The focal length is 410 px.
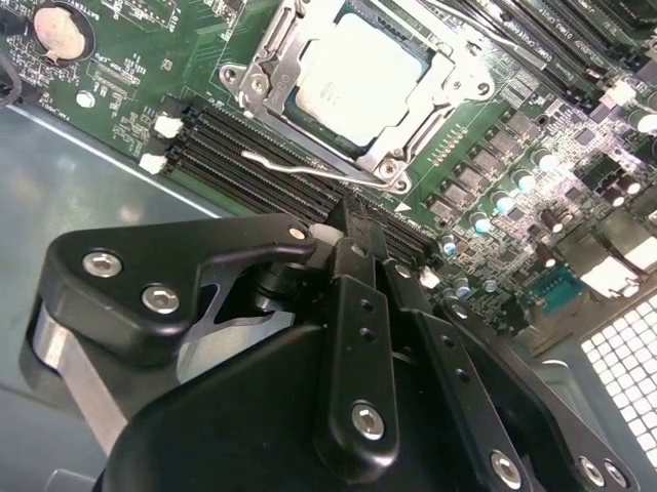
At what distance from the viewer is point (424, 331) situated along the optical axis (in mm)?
94

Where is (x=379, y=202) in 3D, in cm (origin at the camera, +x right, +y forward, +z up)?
(2.7, 20.8, 2.1)

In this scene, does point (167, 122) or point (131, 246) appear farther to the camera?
point (167, 122)

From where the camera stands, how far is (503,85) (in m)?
0.172

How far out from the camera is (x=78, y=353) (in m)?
0.067

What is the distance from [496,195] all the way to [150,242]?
16.9 cm

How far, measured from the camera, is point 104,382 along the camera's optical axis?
0.063 m

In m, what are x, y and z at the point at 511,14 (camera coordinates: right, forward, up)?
(0.072, 0.156, 0.089)

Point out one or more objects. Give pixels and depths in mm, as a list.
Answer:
- coin cell battery [59,31]: 164 mm
- thin locking lever [295,170]: 197 mm
- cpu cover [278,71]: 167 mm

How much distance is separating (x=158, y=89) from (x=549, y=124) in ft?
0.577

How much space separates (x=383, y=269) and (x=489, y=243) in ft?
0.383

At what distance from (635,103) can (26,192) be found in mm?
289

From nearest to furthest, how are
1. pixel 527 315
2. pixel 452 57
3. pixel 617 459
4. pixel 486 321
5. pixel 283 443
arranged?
pixel 283 443, pixel 617 459, pixel 452 57, pixel 527 315, pixel 486 321

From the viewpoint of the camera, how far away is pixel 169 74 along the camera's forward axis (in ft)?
0.581

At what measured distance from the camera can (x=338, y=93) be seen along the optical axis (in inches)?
6.71

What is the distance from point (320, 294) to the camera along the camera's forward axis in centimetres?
10.7

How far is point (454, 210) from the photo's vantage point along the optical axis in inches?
8.17

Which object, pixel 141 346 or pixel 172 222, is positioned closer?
pixel 141 346
